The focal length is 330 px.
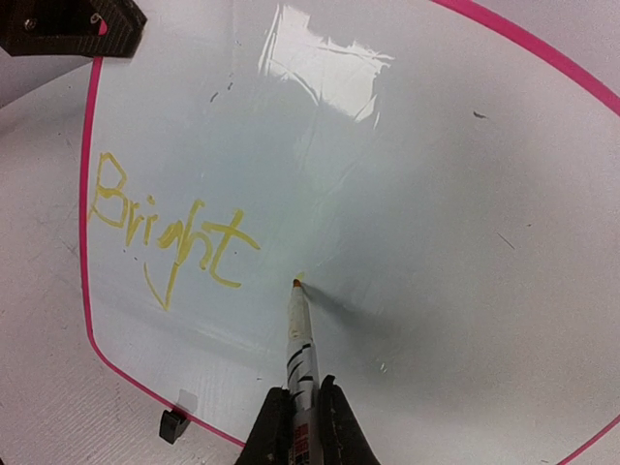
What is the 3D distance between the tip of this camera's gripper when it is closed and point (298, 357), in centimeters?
1.4

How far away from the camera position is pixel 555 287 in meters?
0.110

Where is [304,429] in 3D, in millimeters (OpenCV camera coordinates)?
(0, 49, 74)

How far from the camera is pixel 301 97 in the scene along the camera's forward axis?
108mm

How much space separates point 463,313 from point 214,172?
11.7 centimetres

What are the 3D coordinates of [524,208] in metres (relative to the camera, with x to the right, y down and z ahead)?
(0.080, -0.009, 0.103)

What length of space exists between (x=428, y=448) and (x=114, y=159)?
9.46 inches

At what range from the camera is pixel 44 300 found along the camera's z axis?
249 mm

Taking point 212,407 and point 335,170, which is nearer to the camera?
point 335,170

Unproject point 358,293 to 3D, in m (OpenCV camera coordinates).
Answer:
(0.023, 0.024, 0.134)

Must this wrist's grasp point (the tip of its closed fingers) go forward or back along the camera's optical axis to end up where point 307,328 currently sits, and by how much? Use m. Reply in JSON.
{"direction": "forward", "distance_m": 0.019}

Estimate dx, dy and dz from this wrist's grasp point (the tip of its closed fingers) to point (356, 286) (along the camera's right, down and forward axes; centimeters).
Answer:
(2.0, -3.0, 3.9)

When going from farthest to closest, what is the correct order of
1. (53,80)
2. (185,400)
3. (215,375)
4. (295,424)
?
(53,80) > (185,400) > (215,375) > (295,424)

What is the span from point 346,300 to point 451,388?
0.076 metres

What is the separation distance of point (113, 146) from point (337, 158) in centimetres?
10.4

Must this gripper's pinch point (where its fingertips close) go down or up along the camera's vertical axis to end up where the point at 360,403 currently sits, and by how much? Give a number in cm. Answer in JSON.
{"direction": "down", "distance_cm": 4.0}

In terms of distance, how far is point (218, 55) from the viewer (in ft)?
0.356

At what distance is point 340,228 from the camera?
124 mm

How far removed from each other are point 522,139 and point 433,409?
0.140 m

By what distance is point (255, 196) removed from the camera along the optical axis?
12.8 centimetres

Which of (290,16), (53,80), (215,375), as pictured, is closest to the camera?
(290,16)

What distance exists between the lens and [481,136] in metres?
0.098

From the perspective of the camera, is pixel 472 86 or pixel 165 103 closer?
pixel 472 86

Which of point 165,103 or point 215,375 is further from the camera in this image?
point 215,375

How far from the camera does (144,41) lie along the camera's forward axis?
11.1 centimetres

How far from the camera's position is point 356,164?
0.371ft

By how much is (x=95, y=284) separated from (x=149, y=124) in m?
0.117
